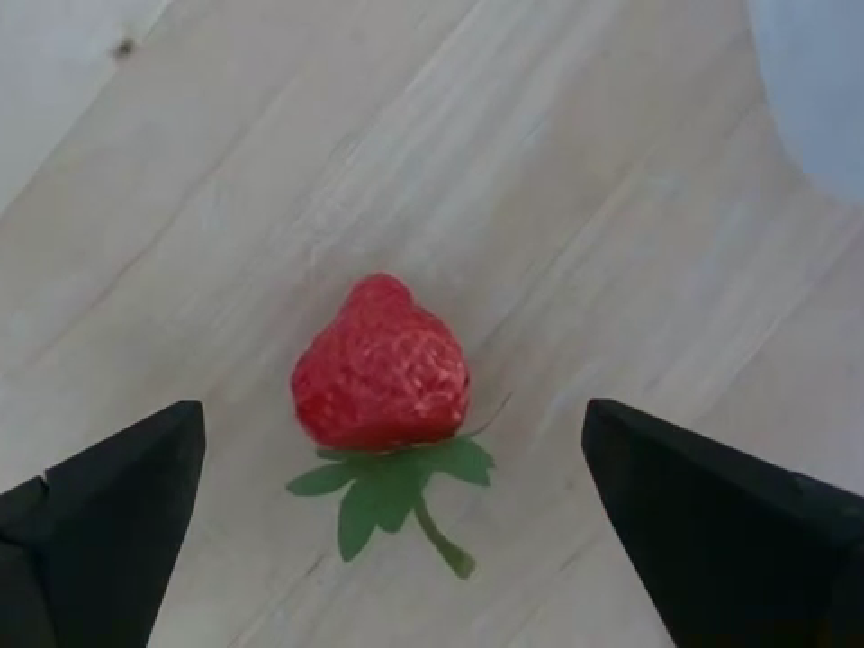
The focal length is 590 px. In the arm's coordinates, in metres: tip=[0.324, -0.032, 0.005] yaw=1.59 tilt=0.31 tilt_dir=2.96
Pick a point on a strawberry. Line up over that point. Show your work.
Strawberry: pixel (378, 368)
Spot straight below the gripper: (400, 430)
Gap right in the picture ≈ -0.006 m
Gap up in the picture ≈ 0.013 m
Picture right, in the arm's axes = (cos(yaw), sin(yaw)) = (cos(1.59), sin(1.59)) = (-0.019, 1.000)
Picture up, in the arm's axes = (-sin(yaw), cos(yaw)) = (-1.000, -0.019)
Move = gap right × picture right + gap up × picture up = -0.006 × (-0.019, 1.000) + 0.013 × (-1.000, -0.019) = (-0.013, -0.006) m
New position = tip + move = (0.324, -0.032) + (-0.013, -0.006) = (0.311, -0.038) m
Distance to move = √((-0.013)² + (-0.006)²) = 0.014 m
Lined up before moving (within 0.02 m)? 0.014 < 0.02, so yes
